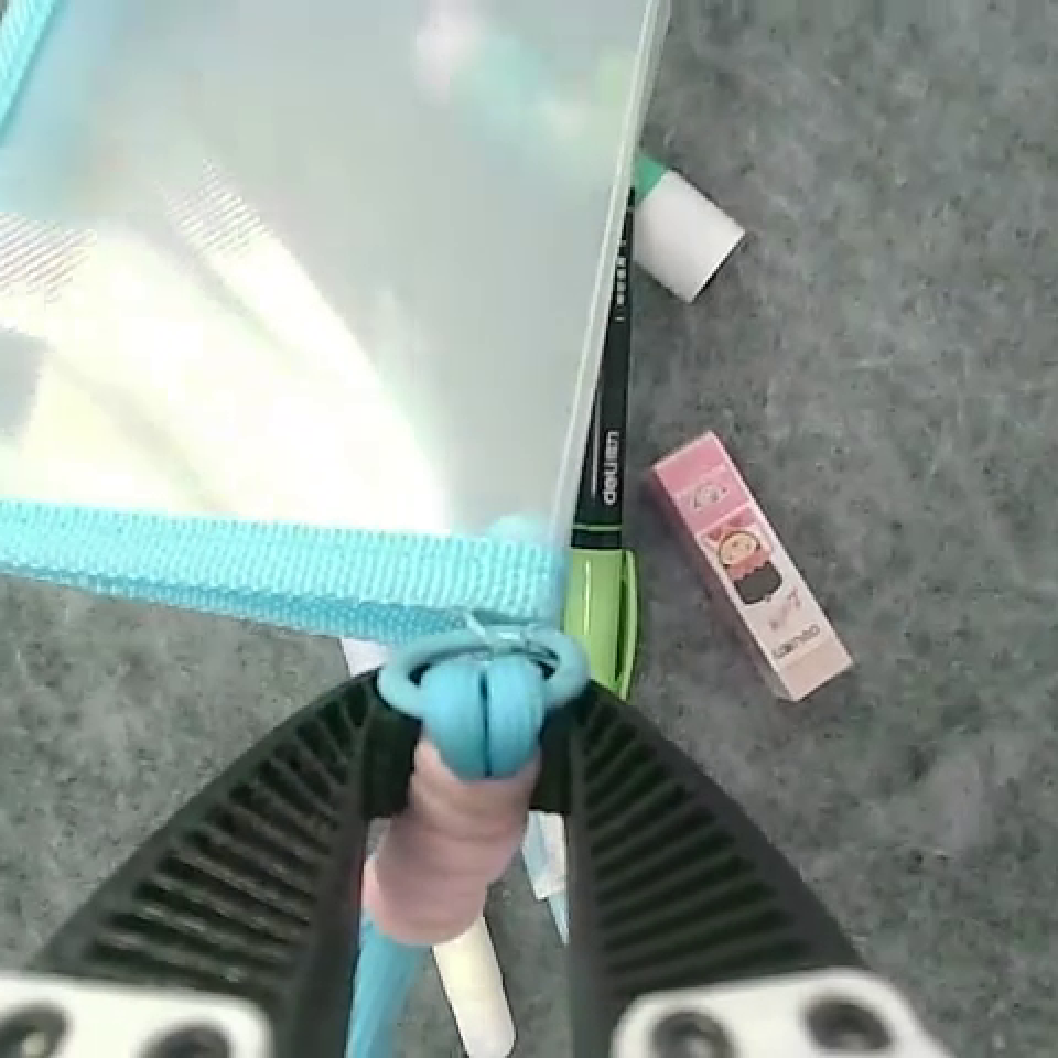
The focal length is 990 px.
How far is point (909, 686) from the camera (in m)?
0.227
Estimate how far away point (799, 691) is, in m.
0.211
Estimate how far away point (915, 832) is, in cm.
22.4
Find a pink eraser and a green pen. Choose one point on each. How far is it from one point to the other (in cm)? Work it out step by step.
Pink eraser: pixel (748, 567), depth ~ 21.2 cm
Green pen: pixel (600, 607), depth ~ 21.2 cm
Difference in the image plane ~ 3.3 cm
Depth difference = 21.2 - 21.2 = 0.0 cm
Distance = sqrt(difference in the image plane**2 + depth difference**2) = sqrt(3.3**2 + 0.0**2) = 3.3 cm
